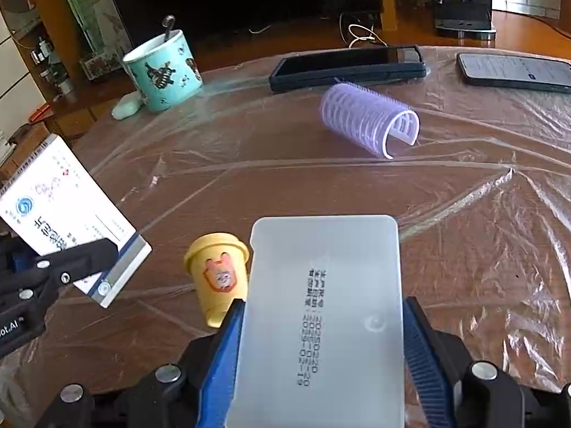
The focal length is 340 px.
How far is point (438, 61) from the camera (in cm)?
32.1
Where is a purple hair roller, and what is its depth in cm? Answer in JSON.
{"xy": [371, 120], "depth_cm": 22.1}
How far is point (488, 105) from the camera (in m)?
0.260
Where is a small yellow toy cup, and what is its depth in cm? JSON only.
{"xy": [219, 277], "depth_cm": 16.2}
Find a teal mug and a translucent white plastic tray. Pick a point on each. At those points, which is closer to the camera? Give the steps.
Teal mug: pixel (163, 73), depth ≈ 33.7 cm
Translucent white plastic tray: pixel (323, 330), depth ≈ 10.1 cm
Comparison: 10.1 < 33.7
Closer to the camera: translucent white plastic tray
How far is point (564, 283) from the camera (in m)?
0.149
